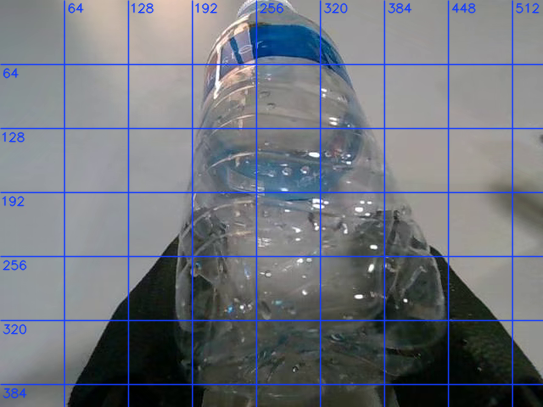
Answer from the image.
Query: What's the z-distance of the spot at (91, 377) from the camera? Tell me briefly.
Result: Depth: 5.9 cm.
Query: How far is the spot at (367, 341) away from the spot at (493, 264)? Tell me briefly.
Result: Approximately 4.8 cm.
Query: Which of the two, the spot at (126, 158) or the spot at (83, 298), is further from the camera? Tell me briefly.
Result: The spot at (126, 158) is the farther one.
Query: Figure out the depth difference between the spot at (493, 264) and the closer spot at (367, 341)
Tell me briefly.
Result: It's 2.6 cm deeper.
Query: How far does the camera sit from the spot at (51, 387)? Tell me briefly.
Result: Looks like 7.8 cm.
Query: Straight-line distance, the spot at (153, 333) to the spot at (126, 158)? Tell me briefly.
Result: 9.0 cm
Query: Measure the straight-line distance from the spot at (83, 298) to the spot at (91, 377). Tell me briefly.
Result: Around 3.9 cm, point to point.
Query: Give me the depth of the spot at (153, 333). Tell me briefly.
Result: Looks like 6.3 cm.
